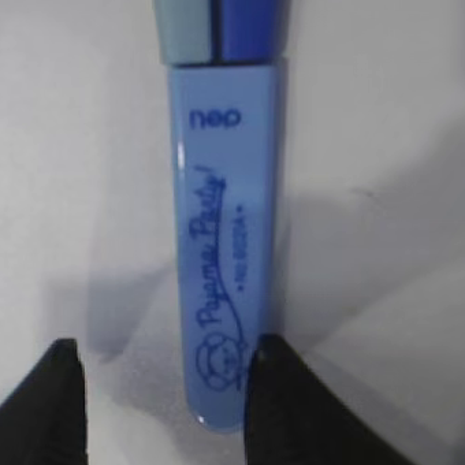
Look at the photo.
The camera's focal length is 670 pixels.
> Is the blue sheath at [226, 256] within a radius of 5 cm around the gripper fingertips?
Yep
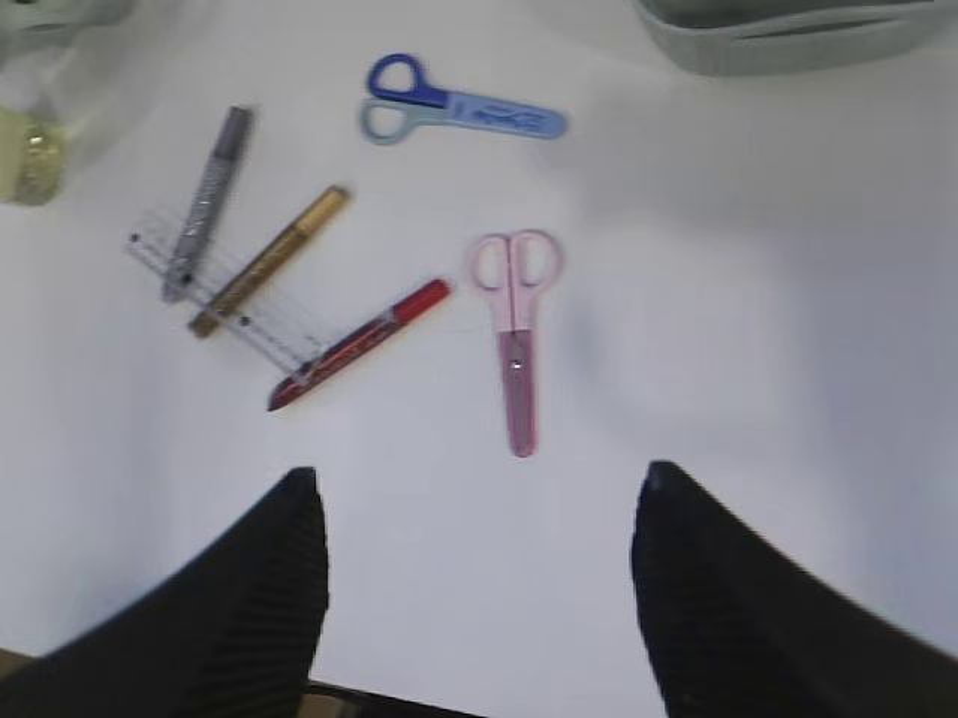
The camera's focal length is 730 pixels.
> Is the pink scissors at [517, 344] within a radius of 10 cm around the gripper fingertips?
Nope
